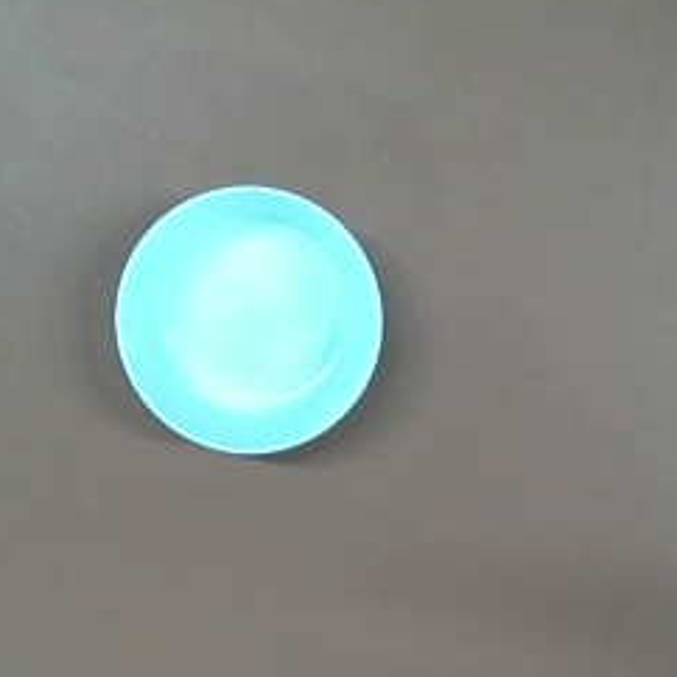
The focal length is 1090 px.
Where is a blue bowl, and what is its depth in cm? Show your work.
Location: (247, 320)
Edges: (116, 320), (384, 320)
Span in the image = 384 − 116 = 268 px
Real span ≈ 12.5 cm
Depth = focal length × real span ÷ span in the image = 1090 × 12.5 ÷ 268 = 50.8 cm
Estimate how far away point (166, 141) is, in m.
0.517
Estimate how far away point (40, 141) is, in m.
0.516
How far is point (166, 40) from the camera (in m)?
0.510
